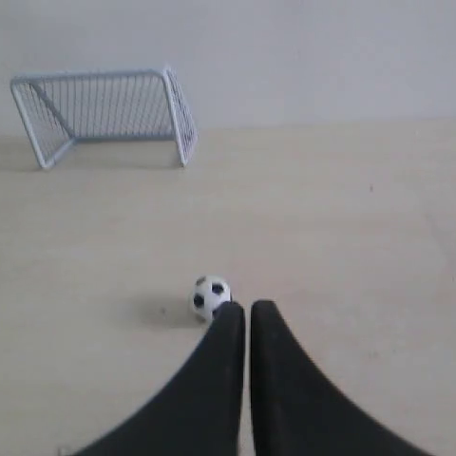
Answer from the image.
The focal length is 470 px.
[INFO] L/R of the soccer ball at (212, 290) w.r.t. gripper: left
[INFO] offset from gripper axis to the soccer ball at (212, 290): left 29 millimetres; down 120 millimetres
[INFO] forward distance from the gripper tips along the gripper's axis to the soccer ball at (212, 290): 227 millimetres
